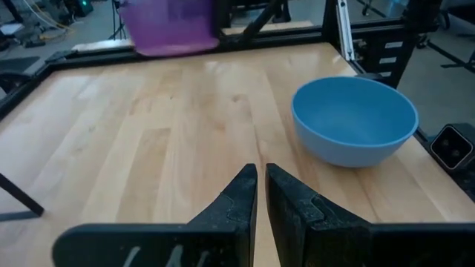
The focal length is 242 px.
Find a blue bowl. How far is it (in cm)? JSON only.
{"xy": [355, 120], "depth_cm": 35.6}
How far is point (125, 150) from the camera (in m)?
0.38
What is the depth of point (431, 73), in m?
1.98
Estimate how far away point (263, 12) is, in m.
0.57
